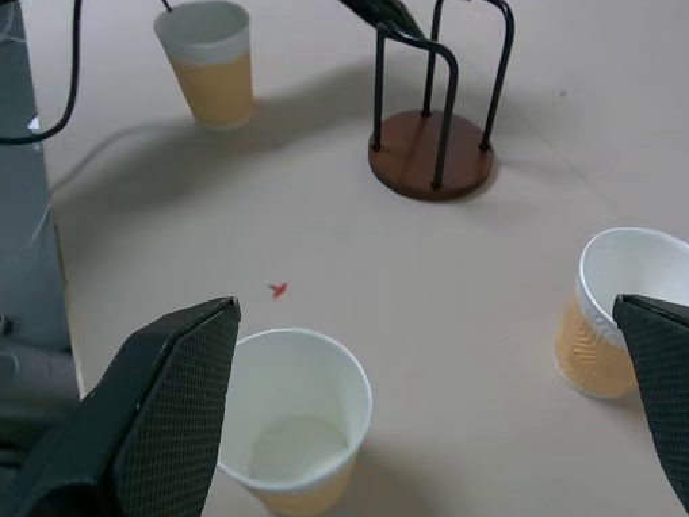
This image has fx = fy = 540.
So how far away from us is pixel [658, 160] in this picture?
about 43.6 cm

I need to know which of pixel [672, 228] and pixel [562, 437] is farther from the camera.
pixel [672, 228]

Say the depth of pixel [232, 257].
about 37.5 cm

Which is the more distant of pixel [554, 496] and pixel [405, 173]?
pixel [405, 173]

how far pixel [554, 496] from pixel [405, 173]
about 24.5 cm

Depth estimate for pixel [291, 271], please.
about 36.6 cm

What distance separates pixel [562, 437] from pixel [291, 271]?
about 19.6 cm

